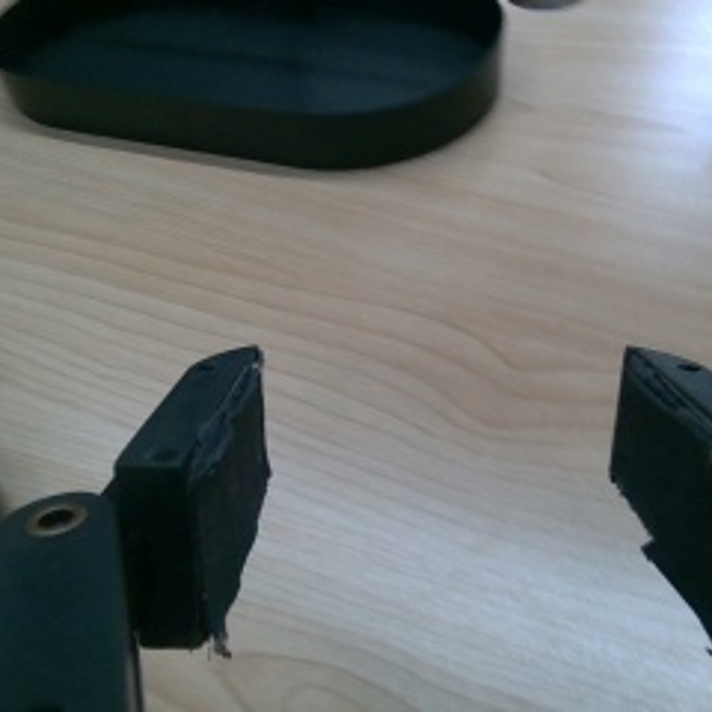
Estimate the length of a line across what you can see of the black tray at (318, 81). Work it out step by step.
Actual span ~ 25.3 cm
Edge pixels: (7, 84), (496, 84)
Span in pixels = 496 - 7 = 489 px
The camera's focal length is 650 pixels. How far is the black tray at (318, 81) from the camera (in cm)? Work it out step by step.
Distance = focal length * actual span / span in pixels = 650 * 25.3 / 489 = 33.6 cm
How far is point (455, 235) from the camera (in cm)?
26.5
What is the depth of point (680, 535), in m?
0.082
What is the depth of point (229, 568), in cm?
8.0
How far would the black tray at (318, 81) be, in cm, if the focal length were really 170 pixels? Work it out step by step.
Distance = focal length * actual span / span in pixels = 170 * 25.3 / 489 = 8.8 cm
